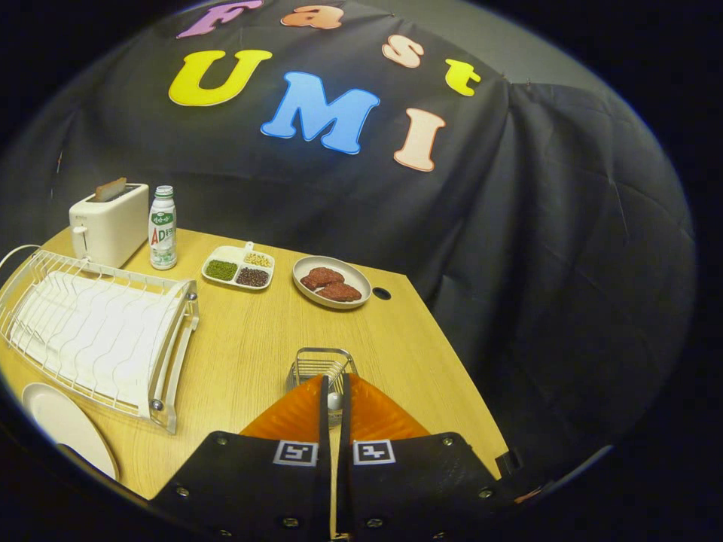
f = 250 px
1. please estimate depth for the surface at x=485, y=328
87.9 cm
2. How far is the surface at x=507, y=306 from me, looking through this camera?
81.6 cm
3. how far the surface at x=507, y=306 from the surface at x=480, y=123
89.1 cm
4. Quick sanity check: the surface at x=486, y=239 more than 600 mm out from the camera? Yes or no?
yes
